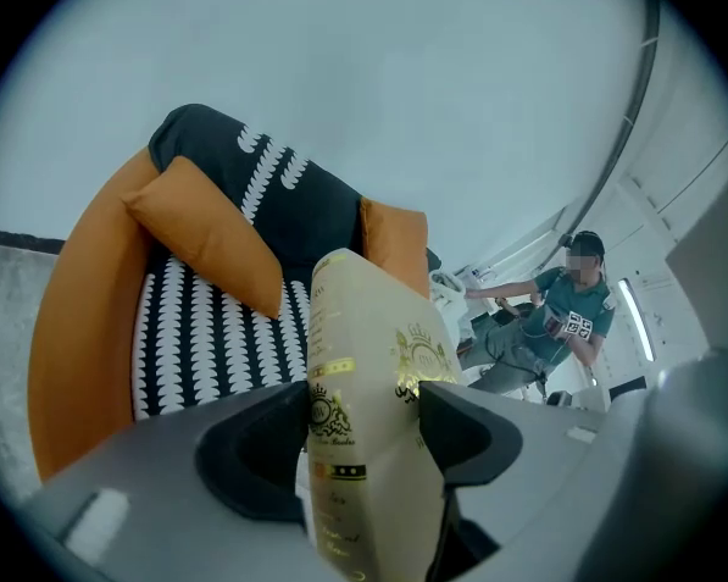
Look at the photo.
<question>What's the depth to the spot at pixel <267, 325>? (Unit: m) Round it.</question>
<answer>Approximately 0.40 meters.</answer>
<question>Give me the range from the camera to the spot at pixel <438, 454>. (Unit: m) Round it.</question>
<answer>Approximately 0.07 meters.</answer>
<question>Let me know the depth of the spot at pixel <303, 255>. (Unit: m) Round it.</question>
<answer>Approximately 0.59 meters.</answer>
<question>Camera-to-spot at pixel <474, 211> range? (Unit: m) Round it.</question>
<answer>Approximately 0.91 meters.</answer>
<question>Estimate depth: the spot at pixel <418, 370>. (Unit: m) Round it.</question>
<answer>Approximately 0.11 meters.</answer>
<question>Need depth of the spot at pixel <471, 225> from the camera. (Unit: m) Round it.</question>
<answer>Approximately 1.03 meters.</answer>
